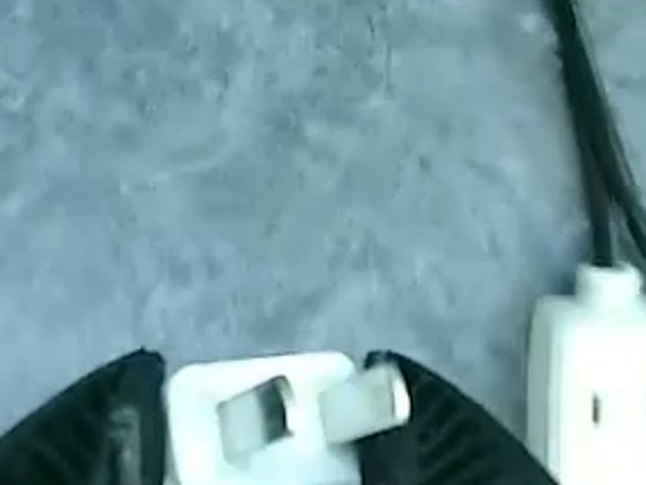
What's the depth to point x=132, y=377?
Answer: Depth: 11.6 centimetres.
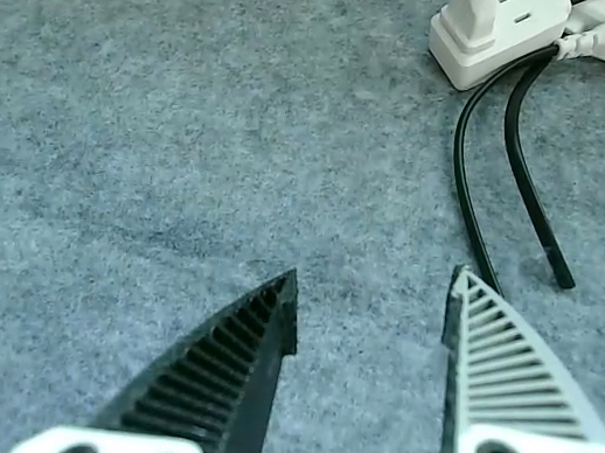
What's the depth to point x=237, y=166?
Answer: Depth: 21.3 centimetres.
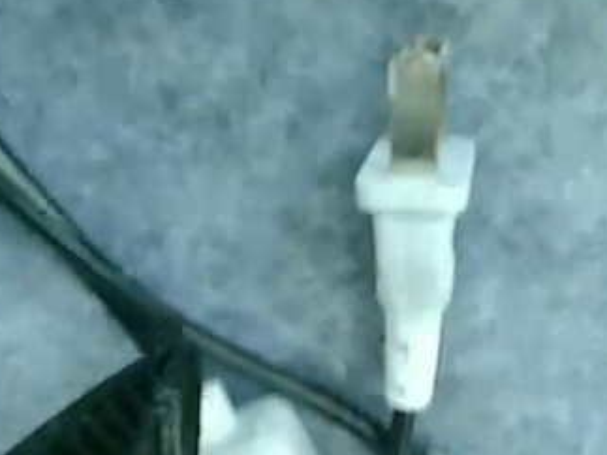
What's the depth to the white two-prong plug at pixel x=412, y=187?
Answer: Depth: 12.7 centimetres.
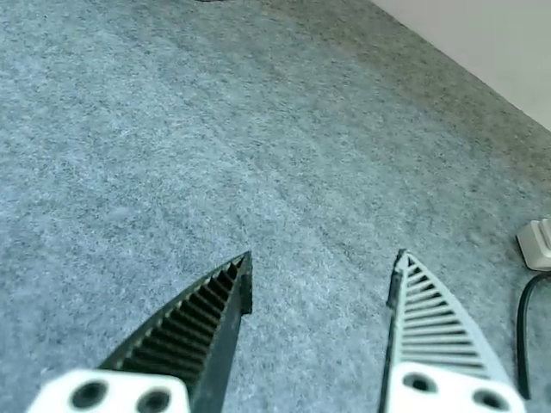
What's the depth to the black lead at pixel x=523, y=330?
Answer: Depth: 22.5 centimetres.
